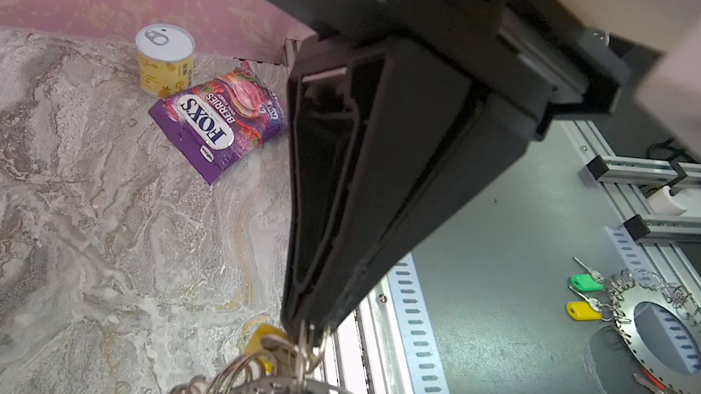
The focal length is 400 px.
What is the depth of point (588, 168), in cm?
67.1
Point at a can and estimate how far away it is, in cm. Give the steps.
Position in the image: (164, 42)
Edges: (138, 63), (193, 56)
Apparent span = √((193 - 138)² + (63 - 56)²) = 55 px
Actual span ≈ 7.1 cm
Depth = focal length × actual span / apparent span = 400 × 7.1 / 55 = 51.6 cm
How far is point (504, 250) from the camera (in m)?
0.530
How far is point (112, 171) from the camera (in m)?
0.472
